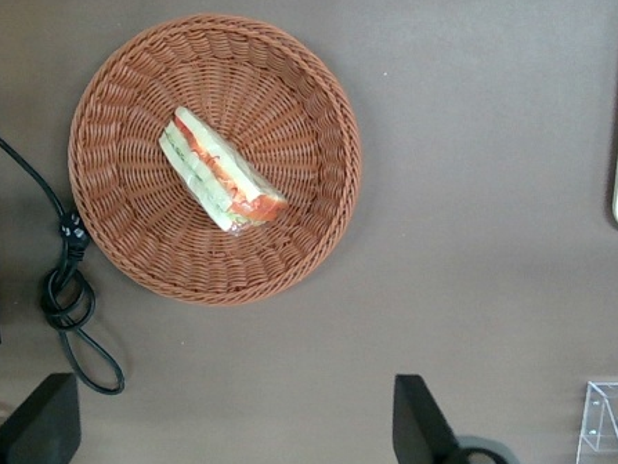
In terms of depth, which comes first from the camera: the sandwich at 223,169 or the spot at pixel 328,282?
the sandwich at 223,169
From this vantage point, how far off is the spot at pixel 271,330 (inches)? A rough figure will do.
25 in
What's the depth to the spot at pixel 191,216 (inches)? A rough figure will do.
23 in
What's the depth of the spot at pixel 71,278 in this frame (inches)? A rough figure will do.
24 in
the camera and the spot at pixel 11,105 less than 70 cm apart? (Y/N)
Y
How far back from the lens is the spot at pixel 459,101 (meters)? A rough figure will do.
0.59 m
